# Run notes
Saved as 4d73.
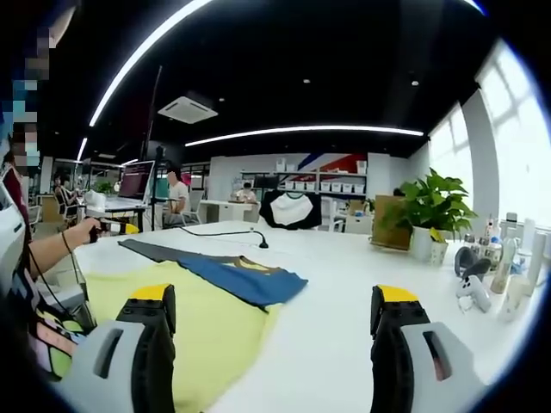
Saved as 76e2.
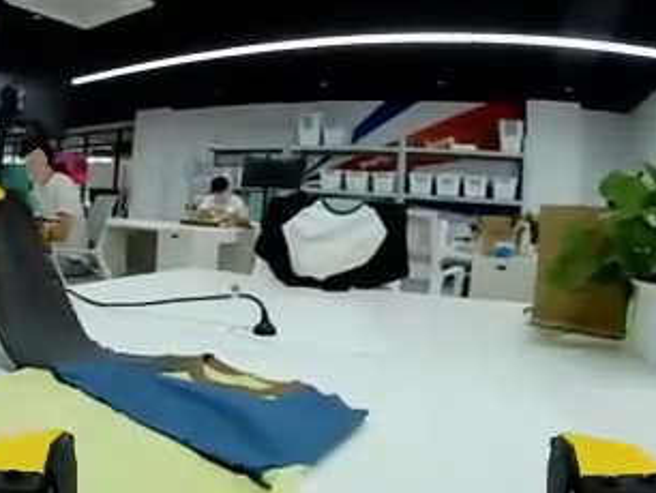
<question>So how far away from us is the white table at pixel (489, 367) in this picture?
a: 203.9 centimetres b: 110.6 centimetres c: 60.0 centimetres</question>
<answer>c</answer>
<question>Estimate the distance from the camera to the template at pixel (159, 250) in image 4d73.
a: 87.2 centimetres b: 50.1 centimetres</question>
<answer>b</answer>
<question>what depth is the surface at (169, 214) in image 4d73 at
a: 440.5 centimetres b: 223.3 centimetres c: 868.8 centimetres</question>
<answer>b</answer>
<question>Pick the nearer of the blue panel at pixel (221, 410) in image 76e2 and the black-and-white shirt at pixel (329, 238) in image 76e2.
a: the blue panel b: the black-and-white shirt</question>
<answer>a</answer>
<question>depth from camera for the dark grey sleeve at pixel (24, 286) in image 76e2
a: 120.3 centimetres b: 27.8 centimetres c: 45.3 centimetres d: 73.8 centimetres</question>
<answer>c</answer>
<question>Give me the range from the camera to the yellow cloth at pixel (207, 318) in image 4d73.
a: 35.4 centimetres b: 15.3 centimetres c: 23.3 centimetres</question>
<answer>c</answer>
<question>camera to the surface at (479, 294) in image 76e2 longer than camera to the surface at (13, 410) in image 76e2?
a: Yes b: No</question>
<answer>a</answer>
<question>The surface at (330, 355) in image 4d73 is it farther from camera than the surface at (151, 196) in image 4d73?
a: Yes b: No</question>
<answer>b</answer>
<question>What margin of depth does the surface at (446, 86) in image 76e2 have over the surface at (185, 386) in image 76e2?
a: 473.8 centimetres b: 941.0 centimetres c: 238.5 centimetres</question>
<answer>a</answer>
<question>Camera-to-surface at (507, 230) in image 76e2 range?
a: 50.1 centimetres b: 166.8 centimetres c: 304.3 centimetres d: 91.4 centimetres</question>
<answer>c</answer>
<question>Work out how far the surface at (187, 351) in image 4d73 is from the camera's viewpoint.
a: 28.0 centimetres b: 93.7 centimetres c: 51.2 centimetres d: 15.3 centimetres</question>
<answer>d</answer>
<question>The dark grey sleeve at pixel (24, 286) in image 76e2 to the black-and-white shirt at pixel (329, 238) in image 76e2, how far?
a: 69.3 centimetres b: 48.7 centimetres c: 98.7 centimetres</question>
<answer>c</answer>
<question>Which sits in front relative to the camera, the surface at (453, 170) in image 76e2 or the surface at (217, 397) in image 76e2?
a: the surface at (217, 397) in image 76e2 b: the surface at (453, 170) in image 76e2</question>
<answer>a</answer>
